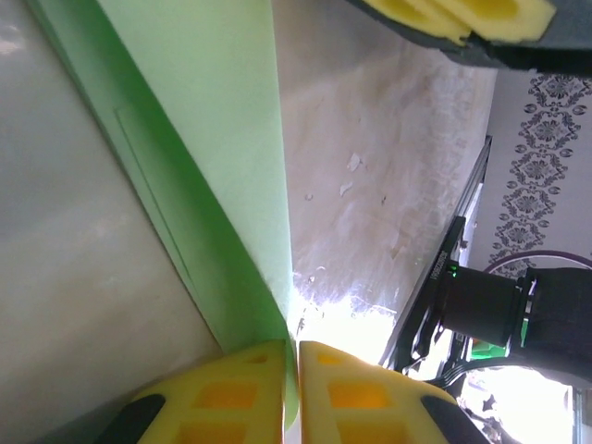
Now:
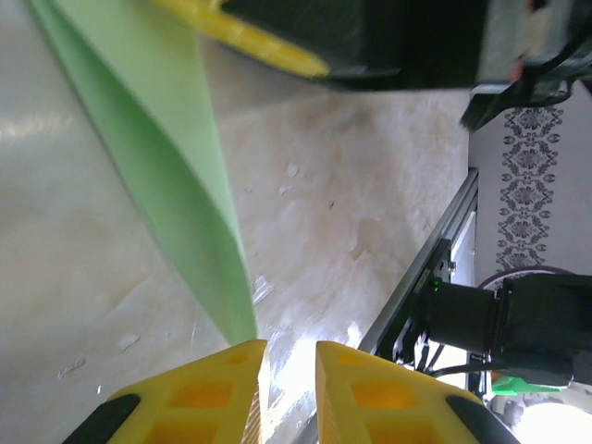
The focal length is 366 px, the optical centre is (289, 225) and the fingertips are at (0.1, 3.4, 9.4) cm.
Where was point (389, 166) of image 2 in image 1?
[434, 144]
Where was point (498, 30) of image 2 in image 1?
out of view
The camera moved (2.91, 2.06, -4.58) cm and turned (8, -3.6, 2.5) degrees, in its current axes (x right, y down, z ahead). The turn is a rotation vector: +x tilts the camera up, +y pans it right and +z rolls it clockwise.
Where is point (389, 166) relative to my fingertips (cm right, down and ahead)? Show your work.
In image 1: (434, 144)
Lens distortion: small
Corrected for the turn = (434, 144) rotated by (-8, 3.6, -2.5) degrees = (455, 188)
Disparity in x = 455 - 389 = 66 px
Pixels from centre = 455 - 289 = 166 px
Depth = (focal length * move right - pixels from centre * move ahead) / disparity = (366 * 2.91 - 166 * (-4.58)) / 66 = (1065.06 - (-760.28)) / 66 = 1825.34 / 66 = 27.7 cm
Right of the camera = (x - centre x) * depth / focal length = (389 - 289) * 27.7 / 366 = 7.6 cm
Down from the camera = (y - centre y) * depth / focal length = (166 - 225) * 27.7 / 366 = -4.5 cm
Offset = (right, down, depth) - fingertips = (7.6, -4.5, 27.7) - (0.1, 3.4, 9.4) = (7.5, -7.9, 18.3) cm
Between the fingers? no
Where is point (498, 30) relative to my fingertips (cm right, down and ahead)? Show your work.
In image 1: out of view, so can't triangulate
Estimated depth ~ 7.5 cm
Right of the camera = (x - centre x) * depth / focal length = (498 - 289) * 7.5 / 366 = 4.3 cm
Down from the camera = (y - centre y) * depth / focal length = (30 - 225) * 7.5 / 366 = -4.0 cm
Offset = (right, down, depth) - fingertips = (4.3, -4.0, 7.5) - (0.1, 3.4, 9.4) = (4.2, -7.4, -1.9) cm
Between the fingers? no
